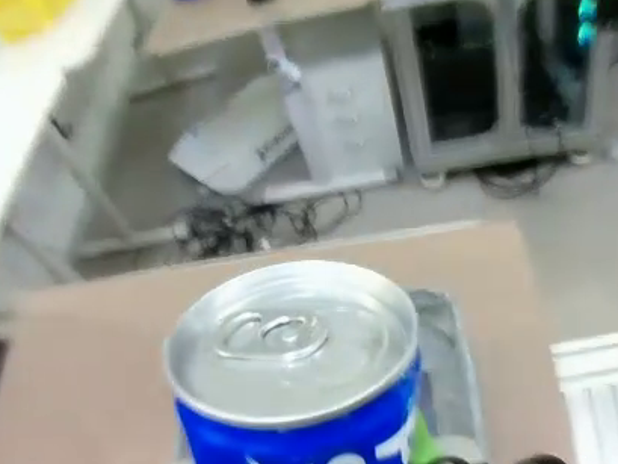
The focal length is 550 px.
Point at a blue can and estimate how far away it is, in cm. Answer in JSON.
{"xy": [298, 423], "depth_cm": 9.4}
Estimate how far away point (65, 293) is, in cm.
63.8
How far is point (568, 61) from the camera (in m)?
1.55
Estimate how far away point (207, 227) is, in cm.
191.4
